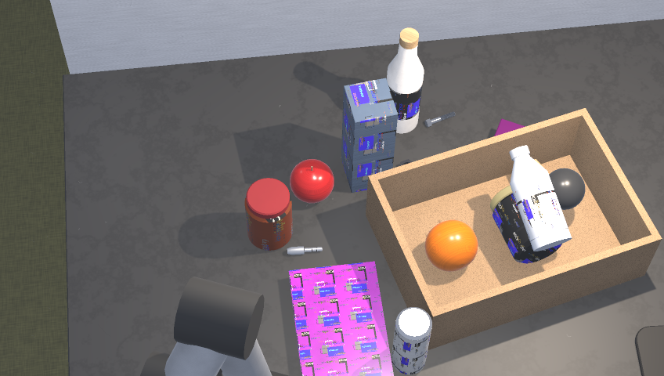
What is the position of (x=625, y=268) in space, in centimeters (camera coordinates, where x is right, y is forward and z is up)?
(45.8, 197.4, -12.5)

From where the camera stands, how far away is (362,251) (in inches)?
80.56

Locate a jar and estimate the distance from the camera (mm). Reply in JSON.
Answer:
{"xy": [268, 214], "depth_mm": 1948}

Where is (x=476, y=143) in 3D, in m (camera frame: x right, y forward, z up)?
(0.231, 2.015, 0.071)

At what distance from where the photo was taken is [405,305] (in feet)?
6.549

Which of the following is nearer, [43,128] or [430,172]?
[430,172]

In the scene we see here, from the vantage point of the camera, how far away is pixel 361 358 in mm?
1921

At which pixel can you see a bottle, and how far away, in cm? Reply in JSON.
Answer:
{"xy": [406, 81], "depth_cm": 204.6}

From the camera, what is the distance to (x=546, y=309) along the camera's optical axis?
1.996 meters

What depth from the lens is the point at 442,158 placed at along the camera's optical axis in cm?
200.0

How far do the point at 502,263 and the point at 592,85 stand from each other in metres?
0.403

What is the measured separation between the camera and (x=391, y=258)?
1996 mm

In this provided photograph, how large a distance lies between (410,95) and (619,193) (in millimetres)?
372

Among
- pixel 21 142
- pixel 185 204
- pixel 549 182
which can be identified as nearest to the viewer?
pixel 549 182

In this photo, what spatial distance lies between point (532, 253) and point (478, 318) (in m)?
0.154

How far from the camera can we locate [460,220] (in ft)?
6.811

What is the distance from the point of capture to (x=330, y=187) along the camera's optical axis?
2.061m

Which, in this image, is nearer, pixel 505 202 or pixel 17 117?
pixel 505 202

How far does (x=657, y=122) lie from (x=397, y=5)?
529 millimetres
